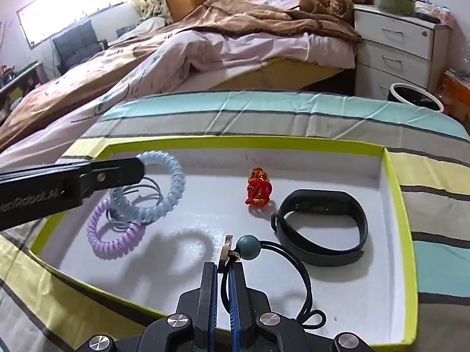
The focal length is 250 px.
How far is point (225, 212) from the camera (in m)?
0.198
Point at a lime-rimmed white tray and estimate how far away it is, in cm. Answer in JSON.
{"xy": [409, 259], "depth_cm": 10.9}
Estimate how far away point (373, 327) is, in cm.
11.7
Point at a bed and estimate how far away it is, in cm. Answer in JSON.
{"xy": [202, 50], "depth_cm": 69.6}
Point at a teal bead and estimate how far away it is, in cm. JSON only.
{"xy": [247, 248], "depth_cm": 12.7}
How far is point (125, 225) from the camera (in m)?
0.208
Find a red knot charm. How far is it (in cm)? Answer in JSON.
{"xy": [258, 187], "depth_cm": 18.5}
